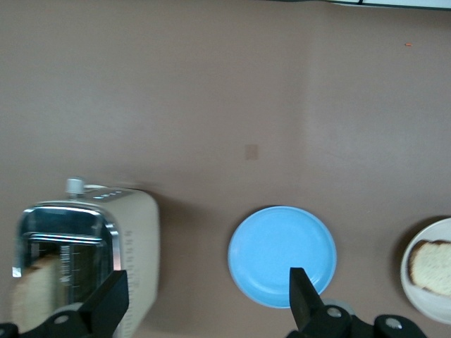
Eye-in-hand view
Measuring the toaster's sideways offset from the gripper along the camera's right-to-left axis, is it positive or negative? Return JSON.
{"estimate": "positive"}

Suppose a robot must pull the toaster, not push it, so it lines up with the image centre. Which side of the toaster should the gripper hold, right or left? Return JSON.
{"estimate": "right"}

